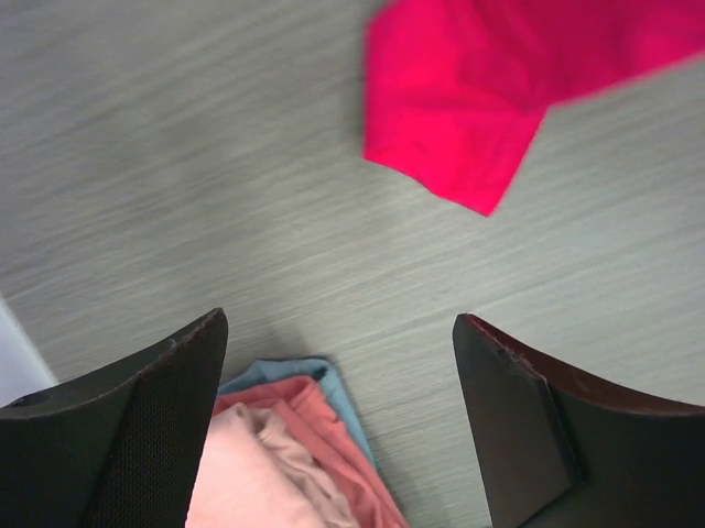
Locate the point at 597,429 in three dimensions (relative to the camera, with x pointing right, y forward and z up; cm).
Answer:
(3.8, 6.7, -2.6)

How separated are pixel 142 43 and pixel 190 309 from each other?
195 millimetres

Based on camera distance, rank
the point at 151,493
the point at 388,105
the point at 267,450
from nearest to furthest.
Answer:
1. the point at 151,493
2. the point at 388,105
3. the point at 267,450

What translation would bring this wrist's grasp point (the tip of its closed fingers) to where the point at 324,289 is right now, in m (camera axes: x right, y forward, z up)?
(-0.020, 0.191, 0.000)

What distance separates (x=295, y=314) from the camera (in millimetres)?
348

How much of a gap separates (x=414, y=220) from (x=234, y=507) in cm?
24.5

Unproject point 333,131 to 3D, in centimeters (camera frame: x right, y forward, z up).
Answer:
(-1.4, 30.4, 9.5)

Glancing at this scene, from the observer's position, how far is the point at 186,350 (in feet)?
0.367

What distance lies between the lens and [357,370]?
36.2 cm

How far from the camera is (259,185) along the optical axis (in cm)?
31.7

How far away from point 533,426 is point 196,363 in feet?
0.284

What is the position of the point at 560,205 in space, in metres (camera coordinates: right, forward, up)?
(0.152, 0.316, 0.045)

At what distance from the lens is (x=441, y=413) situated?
373mm

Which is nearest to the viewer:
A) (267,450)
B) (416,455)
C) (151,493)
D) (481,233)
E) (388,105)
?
(151,493)

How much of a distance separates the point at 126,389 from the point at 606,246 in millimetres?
340

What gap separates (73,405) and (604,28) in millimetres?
339

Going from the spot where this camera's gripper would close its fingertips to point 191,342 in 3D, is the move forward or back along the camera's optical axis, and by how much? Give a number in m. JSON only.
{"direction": "back", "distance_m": 0.033}

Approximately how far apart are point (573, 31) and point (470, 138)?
9.2 cm

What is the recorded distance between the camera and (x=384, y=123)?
0.276 meters

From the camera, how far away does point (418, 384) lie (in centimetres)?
36.5

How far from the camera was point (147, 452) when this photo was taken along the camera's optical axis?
9.0cm

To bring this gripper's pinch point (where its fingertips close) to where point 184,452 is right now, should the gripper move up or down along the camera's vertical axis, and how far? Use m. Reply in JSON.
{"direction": "down", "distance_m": 0.030}

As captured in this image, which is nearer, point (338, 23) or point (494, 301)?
point (338, 23)

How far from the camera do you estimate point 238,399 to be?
13.37 inches

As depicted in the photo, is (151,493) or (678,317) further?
(678,317)

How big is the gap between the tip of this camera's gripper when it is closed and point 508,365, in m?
0.062
